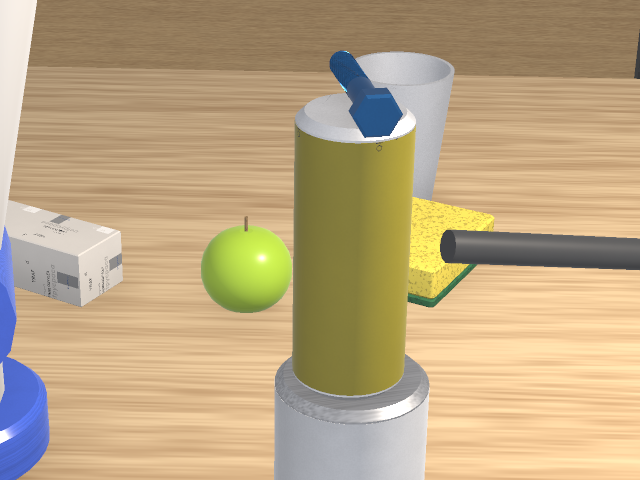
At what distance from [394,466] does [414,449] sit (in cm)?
1.4

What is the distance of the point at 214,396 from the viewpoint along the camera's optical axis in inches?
34.61

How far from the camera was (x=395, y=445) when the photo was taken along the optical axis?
0.672m

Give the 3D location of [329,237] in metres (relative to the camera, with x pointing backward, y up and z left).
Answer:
(-0.631, 0.001, -0.004)

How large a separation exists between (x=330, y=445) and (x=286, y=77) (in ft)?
2.595

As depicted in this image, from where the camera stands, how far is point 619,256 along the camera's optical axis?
963 mm

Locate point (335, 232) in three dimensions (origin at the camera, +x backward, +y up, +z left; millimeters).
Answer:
(-629, 3, -7)

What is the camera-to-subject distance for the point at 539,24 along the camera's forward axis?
4.471m

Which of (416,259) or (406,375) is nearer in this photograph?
(406,375)

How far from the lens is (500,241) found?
0.928m

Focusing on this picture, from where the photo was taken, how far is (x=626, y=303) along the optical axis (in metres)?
0.998

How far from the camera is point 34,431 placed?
2.612ft

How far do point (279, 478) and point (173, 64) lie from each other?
3.440m

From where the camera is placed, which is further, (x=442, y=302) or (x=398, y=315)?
(x=442, y=302)

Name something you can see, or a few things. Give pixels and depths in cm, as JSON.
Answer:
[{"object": "bolt", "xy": [366, 99], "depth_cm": 59.4}]

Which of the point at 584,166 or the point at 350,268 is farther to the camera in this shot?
the point at 584,166

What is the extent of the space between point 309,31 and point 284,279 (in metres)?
3.470

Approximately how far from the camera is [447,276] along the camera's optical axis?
3.268ft
